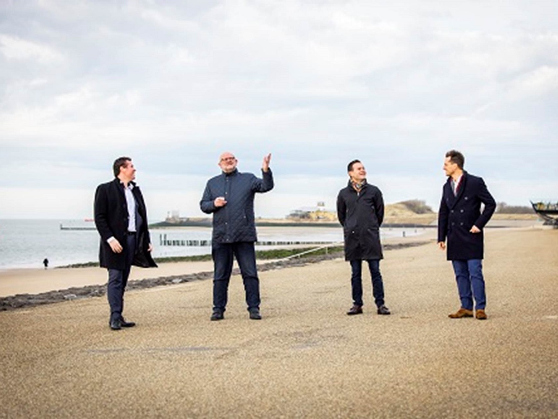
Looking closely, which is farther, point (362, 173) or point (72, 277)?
point (72, 277)

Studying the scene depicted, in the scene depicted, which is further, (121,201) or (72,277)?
(72,277)

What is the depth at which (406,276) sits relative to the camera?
1542cm

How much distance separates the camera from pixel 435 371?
218 inches

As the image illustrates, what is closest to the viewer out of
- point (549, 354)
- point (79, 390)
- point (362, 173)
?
point (79, 390)

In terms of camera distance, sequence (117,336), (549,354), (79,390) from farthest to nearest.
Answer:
(117,336) → (549,354) → (79,390)

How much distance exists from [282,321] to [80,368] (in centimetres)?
321

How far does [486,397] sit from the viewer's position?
478 cm

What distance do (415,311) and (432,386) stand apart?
4.44 metres

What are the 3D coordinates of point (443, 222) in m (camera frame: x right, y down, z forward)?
(2.00, 0.15, 8.97)

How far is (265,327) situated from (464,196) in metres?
2.81

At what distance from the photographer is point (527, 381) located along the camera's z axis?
5.20 m

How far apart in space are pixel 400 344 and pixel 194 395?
7.98 ft

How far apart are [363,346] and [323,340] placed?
0.56 m

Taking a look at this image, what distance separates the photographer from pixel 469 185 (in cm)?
867

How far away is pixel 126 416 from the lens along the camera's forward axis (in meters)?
4.50

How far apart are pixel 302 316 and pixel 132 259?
219cm

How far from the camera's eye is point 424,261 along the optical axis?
20.8 m

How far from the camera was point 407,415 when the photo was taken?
439cm

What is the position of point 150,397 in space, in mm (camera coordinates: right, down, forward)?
(-860, 1258, 4928)

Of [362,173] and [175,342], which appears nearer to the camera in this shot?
[175,342]

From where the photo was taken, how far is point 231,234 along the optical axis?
9033mm

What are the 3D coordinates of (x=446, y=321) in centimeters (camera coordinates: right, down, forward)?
(188, 126, 829)
